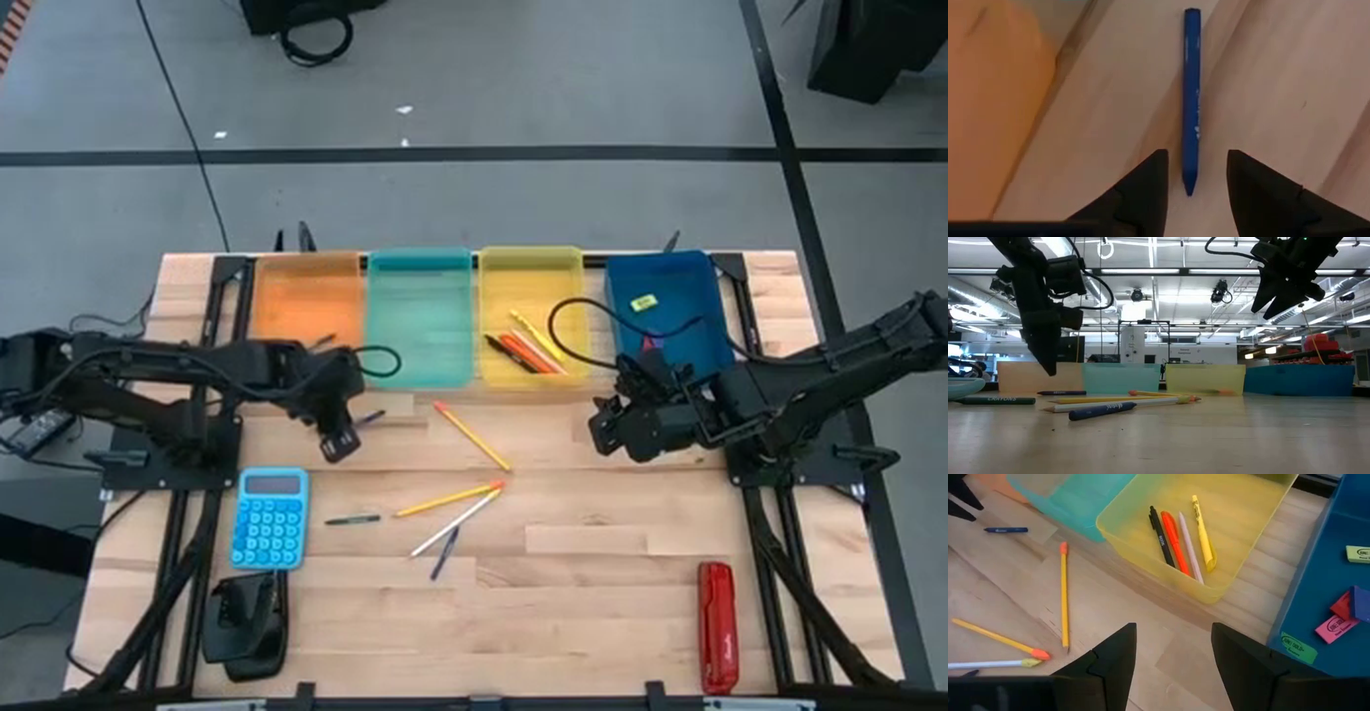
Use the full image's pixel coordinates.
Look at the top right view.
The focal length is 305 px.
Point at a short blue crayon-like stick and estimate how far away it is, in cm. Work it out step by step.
Position in the image: (1192, 83)
Edge pixels: (1189, 196), (1192, 9)
Span in pixels = √((1192 - 1189)² + (196 - 9)²) = 187 px
True span ≈ 8.7 cm
Distance from the camera = focal length × true span / span in pixels = 305 × 8.7 / 187 = 14.2 cm
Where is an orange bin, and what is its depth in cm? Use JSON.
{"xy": [949, 83], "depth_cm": 13.4}
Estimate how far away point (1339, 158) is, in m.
0.153
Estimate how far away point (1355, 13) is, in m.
0.150
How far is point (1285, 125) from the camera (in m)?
0.150
